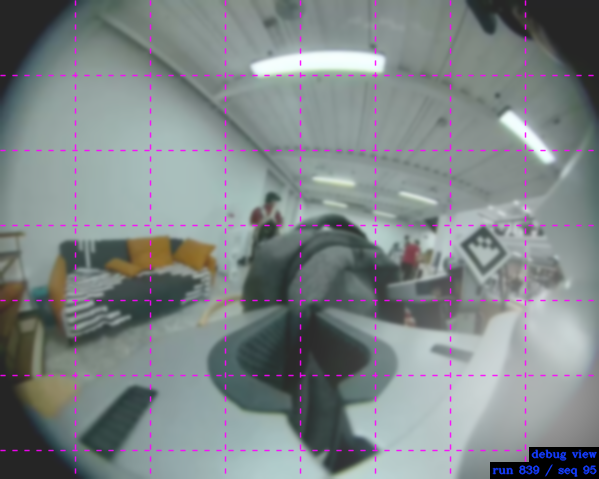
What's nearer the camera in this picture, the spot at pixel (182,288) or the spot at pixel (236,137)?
spot at pixel (182,288)
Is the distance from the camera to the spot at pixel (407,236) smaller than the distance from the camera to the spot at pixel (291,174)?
No
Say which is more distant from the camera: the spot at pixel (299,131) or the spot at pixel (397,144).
spot at pixel (299,131)
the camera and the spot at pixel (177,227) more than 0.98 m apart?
Yes
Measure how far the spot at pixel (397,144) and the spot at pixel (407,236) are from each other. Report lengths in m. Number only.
5.54
